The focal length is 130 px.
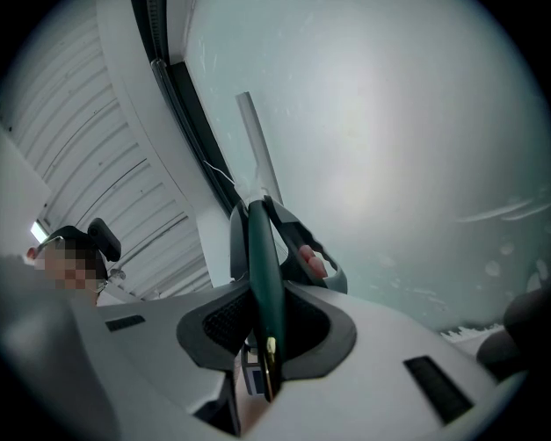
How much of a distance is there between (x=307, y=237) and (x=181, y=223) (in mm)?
1799

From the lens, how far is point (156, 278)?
60.49 inches

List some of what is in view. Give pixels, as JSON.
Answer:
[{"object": "blade", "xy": [257, 142]}]

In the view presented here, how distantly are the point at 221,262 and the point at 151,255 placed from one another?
1.575 meters

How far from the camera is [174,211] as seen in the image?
1.350 meters

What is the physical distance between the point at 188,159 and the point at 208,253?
856 mm

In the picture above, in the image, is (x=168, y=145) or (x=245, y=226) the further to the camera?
(x=168, y=145)

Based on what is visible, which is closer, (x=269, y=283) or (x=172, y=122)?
(x=269, y=283)

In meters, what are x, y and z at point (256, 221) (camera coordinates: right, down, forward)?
(-0.017, 0.001, 0.115)

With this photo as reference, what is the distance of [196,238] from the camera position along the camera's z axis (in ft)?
5.498

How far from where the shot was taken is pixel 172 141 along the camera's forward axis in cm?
84.2

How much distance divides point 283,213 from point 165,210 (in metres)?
1.723

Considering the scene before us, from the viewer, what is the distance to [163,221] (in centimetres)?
132.3

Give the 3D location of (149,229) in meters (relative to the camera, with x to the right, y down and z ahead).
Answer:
(-1.518, 0.115, 1.248)

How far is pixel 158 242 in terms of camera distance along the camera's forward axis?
4.527 ft

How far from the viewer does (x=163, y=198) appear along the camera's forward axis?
1210 mm

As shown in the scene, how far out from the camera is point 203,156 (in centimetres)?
42.9

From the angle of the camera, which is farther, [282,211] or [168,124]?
[168,124]
